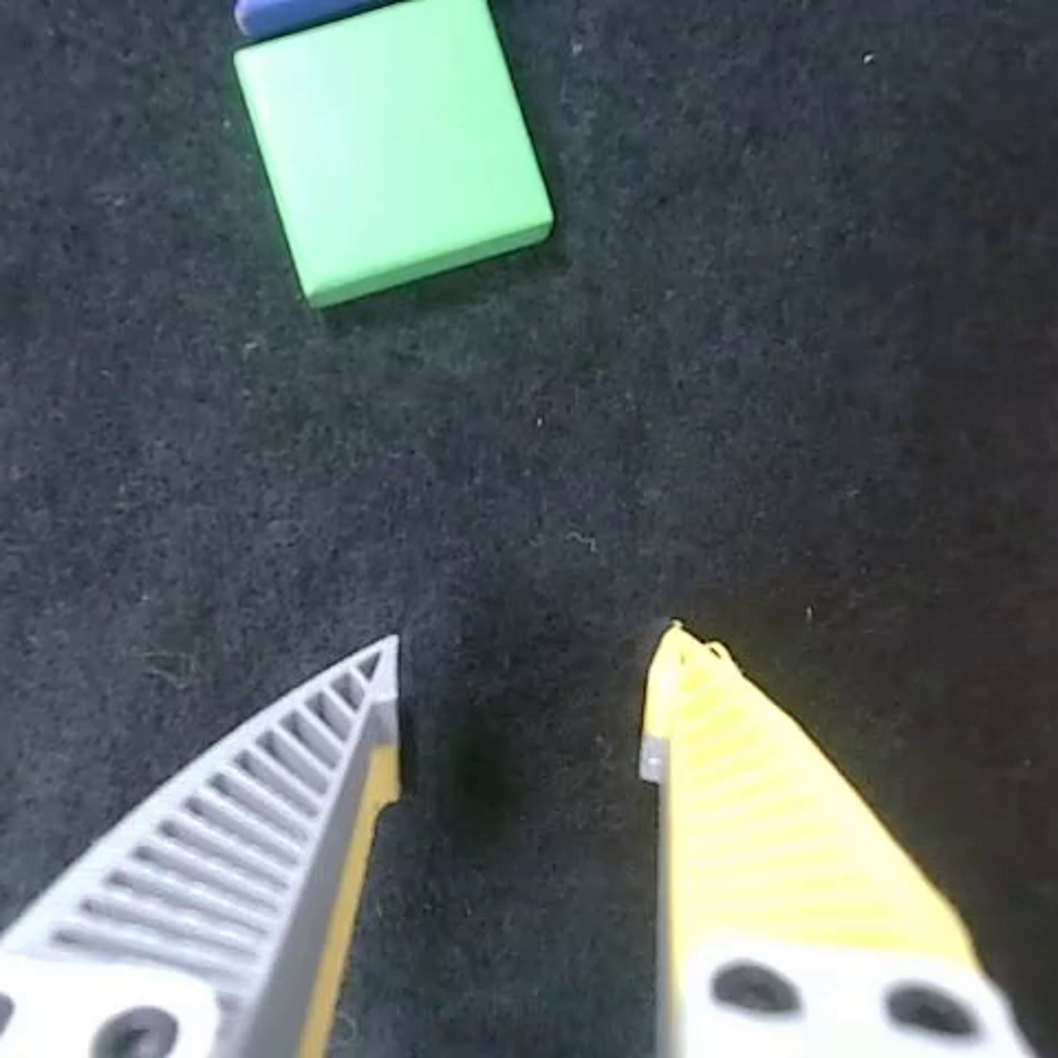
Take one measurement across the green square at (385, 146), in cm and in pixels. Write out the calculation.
Physical span ≈ 3.8 cm
Opposite edges: (271, 182), (518, 106)
Apparent span = √((518 − 271)² + (182 − 106)²) = 258 px
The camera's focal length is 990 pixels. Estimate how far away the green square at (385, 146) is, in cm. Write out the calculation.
Distance = focal length × physical span / apparent span = 990 × 3.8 / 258 = 14.6 cm
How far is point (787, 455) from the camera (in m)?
0.154
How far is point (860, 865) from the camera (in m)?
0.090
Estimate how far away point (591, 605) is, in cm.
15.4
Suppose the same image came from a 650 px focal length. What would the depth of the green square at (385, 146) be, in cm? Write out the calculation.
Distance = focal length × physical span / apparent span = 650 × 3.8 / 258 = 9.6 cm
